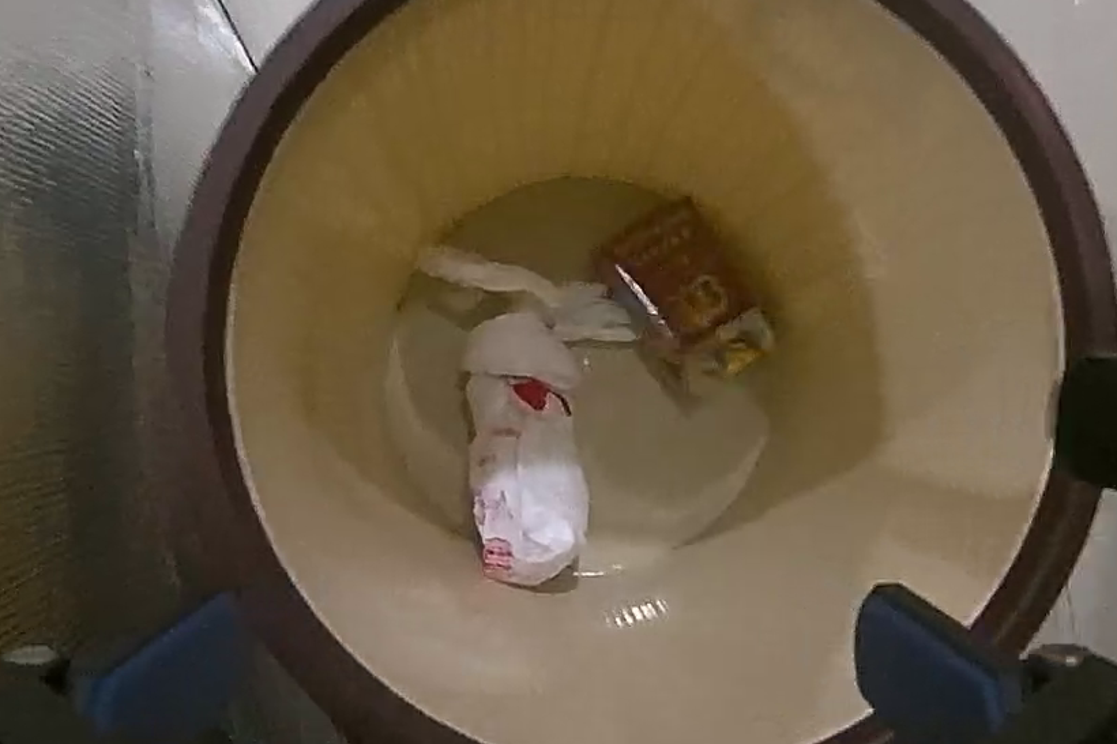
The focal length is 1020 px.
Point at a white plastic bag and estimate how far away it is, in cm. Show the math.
Location: (522, 374)
Opposite edges: (520, 268), (580, 551)
Size in the image = √((580 - 520)² + (551 - 268)²) = 289 px
Physical size ≈ 12.9 cm
Depth = focal length × physical size / size in the image = 1020 × 12.9 / 289 = 45.5 cm
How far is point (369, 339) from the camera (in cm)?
42.3
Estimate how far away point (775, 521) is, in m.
0.425
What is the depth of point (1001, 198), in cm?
27.1
